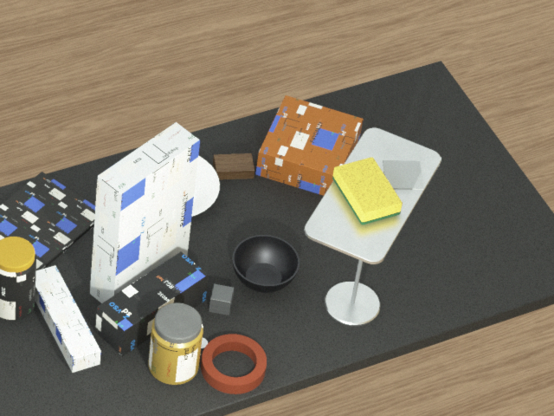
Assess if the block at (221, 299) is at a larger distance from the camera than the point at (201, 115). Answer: no
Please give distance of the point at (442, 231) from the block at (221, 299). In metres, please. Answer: 0.46
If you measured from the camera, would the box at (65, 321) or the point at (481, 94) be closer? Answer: box at (65, 321)
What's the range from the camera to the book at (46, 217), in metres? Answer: 4.09
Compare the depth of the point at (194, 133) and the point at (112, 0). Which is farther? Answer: point at (112, 0)
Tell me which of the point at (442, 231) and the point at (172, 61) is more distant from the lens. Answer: point at (172, 61)
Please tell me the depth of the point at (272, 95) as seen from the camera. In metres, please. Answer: 5.59
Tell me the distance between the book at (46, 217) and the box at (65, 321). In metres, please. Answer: 0.26
